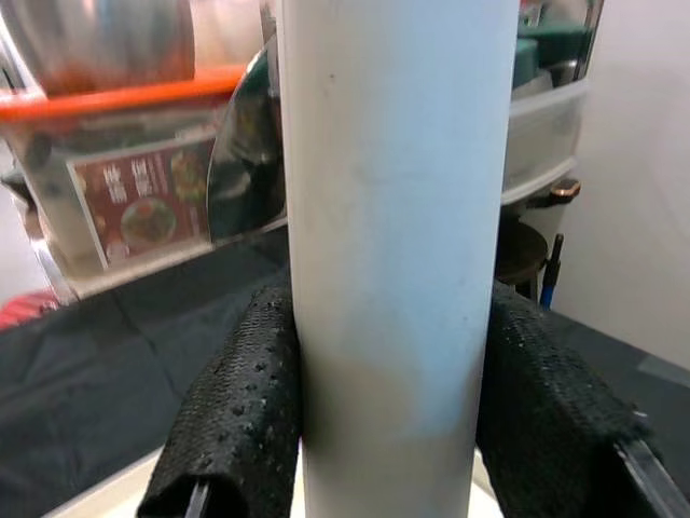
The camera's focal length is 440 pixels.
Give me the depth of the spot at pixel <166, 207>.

The depth is 71.6cm.

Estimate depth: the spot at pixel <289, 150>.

About 7.0cm.

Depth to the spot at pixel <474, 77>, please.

Around 6.1cm.

